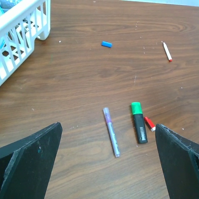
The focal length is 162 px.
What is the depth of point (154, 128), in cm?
41.1
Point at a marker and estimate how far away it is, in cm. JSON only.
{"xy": [138, 127], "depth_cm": 39.6}
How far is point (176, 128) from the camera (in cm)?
44.3
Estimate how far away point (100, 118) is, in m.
0.394
